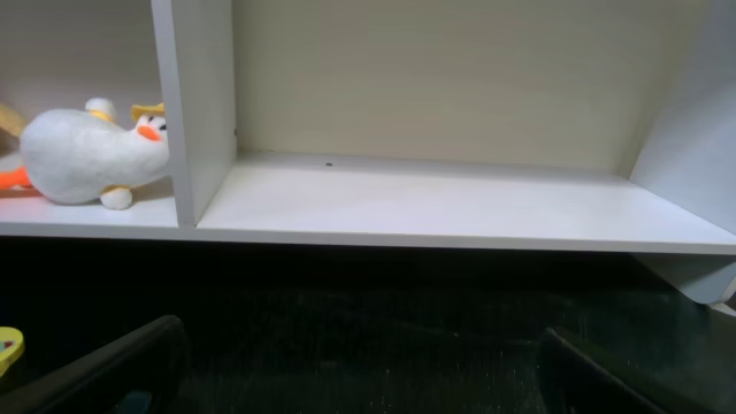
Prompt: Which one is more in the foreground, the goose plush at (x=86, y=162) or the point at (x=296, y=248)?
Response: That's the goose plush at (x=86, y=162).

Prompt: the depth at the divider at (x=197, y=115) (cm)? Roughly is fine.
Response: Approximately 31 centimeters.

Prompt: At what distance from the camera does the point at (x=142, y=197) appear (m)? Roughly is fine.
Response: Estimated at 0.34 meters.

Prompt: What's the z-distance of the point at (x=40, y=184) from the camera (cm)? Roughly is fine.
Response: I'd say 29 centimeters.

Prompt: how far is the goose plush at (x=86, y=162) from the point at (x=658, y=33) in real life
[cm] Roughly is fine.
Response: Approximately 62 centimeters.

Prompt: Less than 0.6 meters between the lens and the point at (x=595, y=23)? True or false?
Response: True

